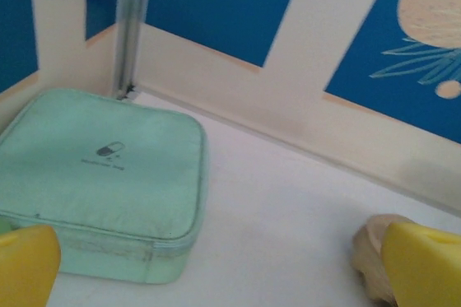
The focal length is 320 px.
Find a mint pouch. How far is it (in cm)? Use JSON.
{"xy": [91, 171], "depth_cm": 38.0}
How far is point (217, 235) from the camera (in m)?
0.465
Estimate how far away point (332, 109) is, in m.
0.634
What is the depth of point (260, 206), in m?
0.527
